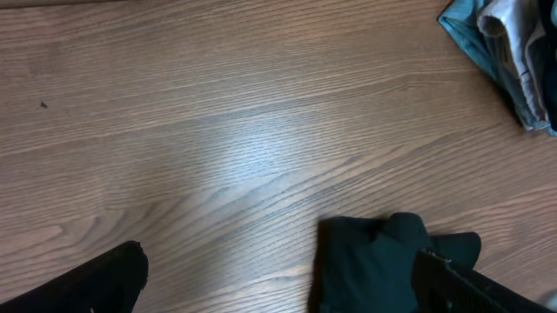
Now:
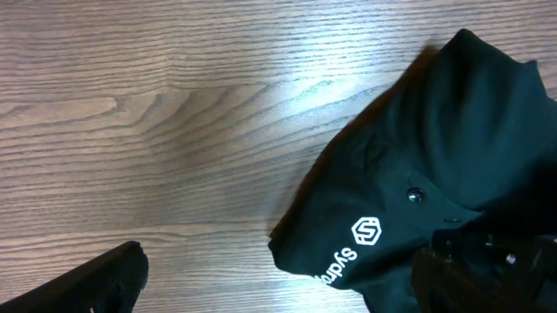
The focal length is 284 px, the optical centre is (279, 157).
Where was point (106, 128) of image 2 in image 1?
[51, 251]
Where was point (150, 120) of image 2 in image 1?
[91, 238]
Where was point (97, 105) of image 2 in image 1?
[43, 234]
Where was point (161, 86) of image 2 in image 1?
[99, 210]
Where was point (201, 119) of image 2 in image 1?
[133, 230]
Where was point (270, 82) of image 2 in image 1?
[184, 195]
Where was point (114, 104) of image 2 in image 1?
[59, 230]
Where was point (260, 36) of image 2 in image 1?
[173, 165]
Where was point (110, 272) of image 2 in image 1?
on the gripper
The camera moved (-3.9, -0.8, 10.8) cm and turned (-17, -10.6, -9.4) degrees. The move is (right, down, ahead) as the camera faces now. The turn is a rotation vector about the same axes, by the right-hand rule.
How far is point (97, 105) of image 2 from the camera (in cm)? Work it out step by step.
Same point in image 1: (43, 234)
Lens distortion: small
Corrected for the turn = (43, 234) rotated by (17, 10.6, 9.4) degrees = (122, 114)
Shift in x = 122 − 97 = 25 px
Pixels from centre = 122 − 279 = -157 px
Depth = (focal length × move right − pixels from centre × move ahead) ÷ shift = (284 × (-3.9) − (-157) × 10.8) ÷ 25 = (-1107.6 − (-1695.6)) ÷ 25 = 588 ÷ 25 = 23.5 cm
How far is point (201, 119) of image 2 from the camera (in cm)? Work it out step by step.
Same point in image 1: (133, 230)
Lens distortion: small
Corrected for the turn = (133, 230) rotated by (17, 10.6, 9.4) degrees = (194, 124)
Shift in x = 194 − 201 = -7 px, too small to triangulate
Depth by eye ≈ 24.8 cm
